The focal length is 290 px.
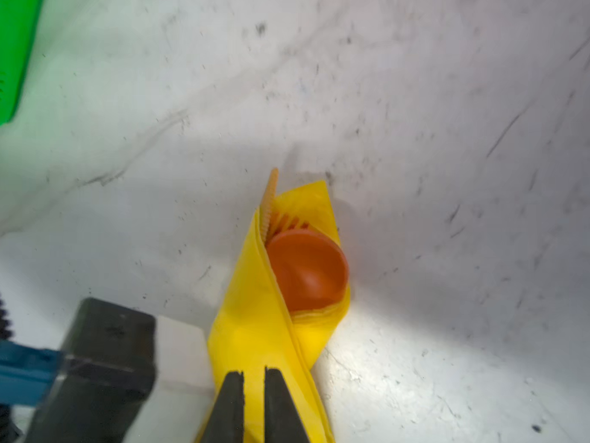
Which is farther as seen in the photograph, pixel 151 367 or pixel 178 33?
pixel 178 33

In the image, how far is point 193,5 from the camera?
16.4cm

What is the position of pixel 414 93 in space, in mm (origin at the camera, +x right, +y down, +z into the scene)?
(49, -51, 131)

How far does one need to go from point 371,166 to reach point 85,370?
12.8 cm

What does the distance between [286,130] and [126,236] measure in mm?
137

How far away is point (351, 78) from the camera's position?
139mm

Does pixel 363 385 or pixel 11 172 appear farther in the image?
pixel 11 172

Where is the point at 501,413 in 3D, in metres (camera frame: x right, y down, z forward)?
(0.080, 0.071, 0.129)

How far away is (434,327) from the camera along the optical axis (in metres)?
0.134

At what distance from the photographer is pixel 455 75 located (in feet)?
0.416

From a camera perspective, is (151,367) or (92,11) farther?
(92,11)

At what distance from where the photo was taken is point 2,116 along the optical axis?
0.224m

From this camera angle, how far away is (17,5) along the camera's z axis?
7.64 inches

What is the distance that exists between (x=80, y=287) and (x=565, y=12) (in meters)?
0.313

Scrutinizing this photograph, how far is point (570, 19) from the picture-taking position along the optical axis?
11.6cm

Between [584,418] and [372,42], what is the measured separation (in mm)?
157

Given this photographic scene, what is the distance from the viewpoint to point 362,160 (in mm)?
139
